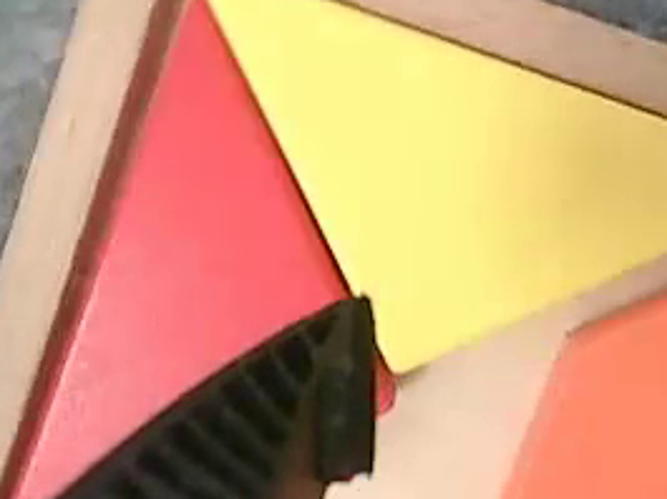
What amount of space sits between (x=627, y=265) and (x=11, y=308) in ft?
0.31

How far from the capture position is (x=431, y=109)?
0.541 ft

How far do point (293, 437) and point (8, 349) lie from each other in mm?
88

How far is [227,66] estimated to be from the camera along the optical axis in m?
0.17

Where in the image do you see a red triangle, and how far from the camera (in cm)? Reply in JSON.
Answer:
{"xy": [167, 286], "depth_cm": 17.7}

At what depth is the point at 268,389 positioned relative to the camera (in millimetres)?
116

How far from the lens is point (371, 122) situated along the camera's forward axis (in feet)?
0.55

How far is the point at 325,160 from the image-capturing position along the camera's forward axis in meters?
0.17

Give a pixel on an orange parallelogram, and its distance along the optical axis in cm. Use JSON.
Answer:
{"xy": [630, 437], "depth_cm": 17.2}

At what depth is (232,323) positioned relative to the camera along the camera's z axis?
6.95 inches

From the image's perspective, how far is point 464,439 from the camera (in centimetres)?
18.4

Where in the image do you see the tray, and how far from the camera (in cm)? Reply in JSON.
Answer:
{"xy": [489, 1], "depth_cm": 16.2}

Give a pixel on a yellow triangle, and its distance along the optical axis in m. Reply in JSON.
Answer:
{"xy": [441, 172], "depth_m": 0.166}

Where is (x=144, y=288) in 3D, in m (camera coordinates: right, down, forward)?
(-0.028, 0.006, 0.178)

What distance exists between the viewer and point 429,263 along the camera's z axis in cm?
16.9

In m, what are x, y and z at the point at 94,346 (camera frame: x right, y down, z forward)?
(-0.036, 0.015, 0.181)

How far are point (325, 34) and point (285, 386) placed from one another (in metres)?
0.07
